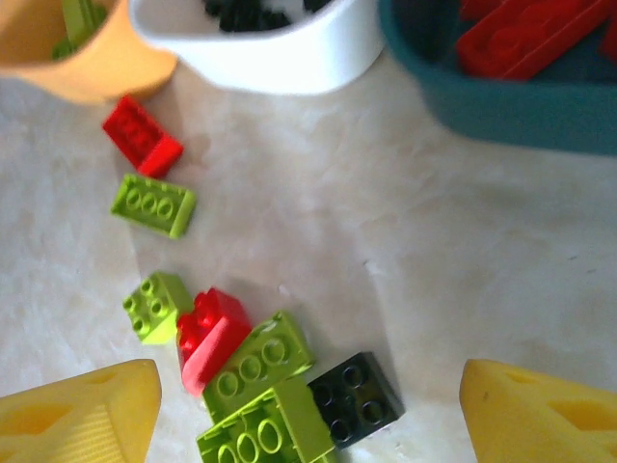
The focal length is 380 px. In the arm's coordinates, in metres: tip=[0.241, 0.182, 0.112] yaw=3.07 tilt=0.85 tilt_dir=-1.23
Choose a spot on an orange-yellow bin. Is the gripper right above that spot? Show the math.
Orange-yellow bin: at (114, 65)
Where the gripper would land: (396, 367)
Offset right in the picture: about -0.165 m
Offset up in the picture: about 0.195 m
Picture right, in the arm's axes = (cos(yaw), sin(yaw)) = (cos(3.07), sin(3.07)) = (-0.997, 0.072)
Picture up, in the arm's axes = (-sin(yaw), cos(yaw)) = (-0.072, -0.997)
Move = offset right * picture right + offset up * picture up = -0.165 * (-0.997, 0.072) + 0.195 * (-0.072, -0.997) = (0.150, -0.206) m
Target = tip + move = (0.241, 0.182) + (0.150, -0.206) = (0.391, -0.024) m
Length of the move = sqrt(0.150^2 + (-0.206)^2) = 0.255 m
Lined up (within 0.02 m)? 0.255 >= 0.02, so no
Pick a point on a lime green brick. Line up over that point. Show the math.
Lime green brick: at (273, 354)
Where the gripper would land: (396, 367)
Offset right in the picture: about -0.061 m
Offset up in the picture: about 0.007 m
Picture right, in the arm's axes = (cos(yaw), sin(yaw)) = (cos(3.07), sin(3.07)) = (-0.997, 0.072)
Picture up, in the arm's axes = (-sin(yaw), cos(yaw)) = (-0.072, -0.997)
Move = offset right * picture right + offset up * picture up = -0.061 * (-0.997, 0.072) + 0.007 * (-0.072, -0.997) = (0.060, -0.011) m
Target = tip + move = (0.241, 0.182) + (0.060, -0.011) = (0.301, 0.171) m
Length of the move = sqrt(0.060^2 + (-0.011)^2) = 0.061 m
Lined up already (within 0.02 m)? 0.061 >= 0.02, so no
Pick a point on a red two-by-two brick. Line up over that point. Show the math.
Red two-by-two brick: at (138, 135)
Where the gripper would land: (396, 367)
Offset right in the picture: about -0.163 m
Offset up in the picture: about 0.154 m
Picture right, in the arm's axes = (cos(yaw), sin(yaw)) = (cos(3.07), sin(3.07)) = (-0.997, 0.072)
Picture up, in the arm's axes = (-sin(yaw), cos(yaw)) = (-0.072, -0.997)
Move = offset right * picture right + offset up * picture up = -0.163 * (-0.997, 0.072) + 0.154 * (-0.072, -0.997) = (0.151, -0.165) m
Target = tip + move = (0.241, 0.182) + (0.151, -0.165) = (0.392, 0.017) m
Length of the move = sqrt(0.151^2 + (-0.165)^2) = 0.224 m
Lined up already (within 0.02 m)? 0.224 >= 0.02, so no
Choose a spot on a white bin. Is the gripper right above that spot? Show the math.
White bin: at (315, 55)
Where the gripper would land: (396, 367)
Offset right in the picture: about -0.020 m
Offset up in the picture: about 0.151 m
Picture right, in the arm's axes = (cos(yaw), sin(yaw)) = (cos(3.07), sin(3.07)) = (-0.997, 0.072)
Picture up, in the arm's axes = (-sin(yaw), cos(yaw)) = (-0.072, -0.997)
Move = offset right * picture right + offset up * picture up = -0.020 * (-0.997, 0.072) + 0.151 * (-0.072, -0.997) = (0.009, -0.152) m
Target = tip + move = (0.241, 0.182) + (0.009, -0.152) = (0.250, 0.030) m
Length of the move = sqrt(0.009^2 + (-0.152)^2) = 0.152 m
Lined up (within 0.02 m)? 0.152 >= 0.02, so no
